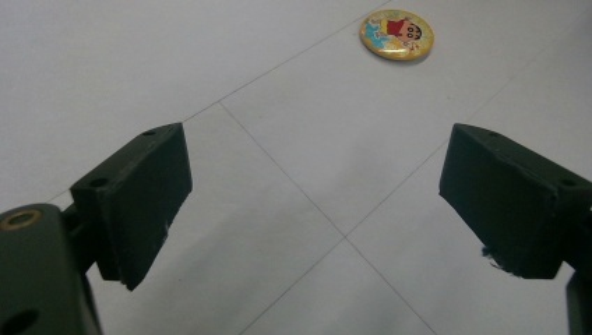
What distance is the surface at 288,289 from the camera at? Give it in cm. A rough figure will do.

Roughly 12 centimetres

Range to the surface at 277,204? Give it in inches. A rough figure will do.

Roughly 5 inches

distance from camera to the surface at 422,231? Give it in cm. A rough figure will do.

Roughly 13 centimetres

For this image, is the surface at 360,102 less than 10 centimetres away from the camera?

No

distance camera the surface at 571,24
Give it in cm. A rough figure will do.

Roughly 20 centimetres

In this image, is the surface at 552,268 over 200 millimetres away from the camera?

No

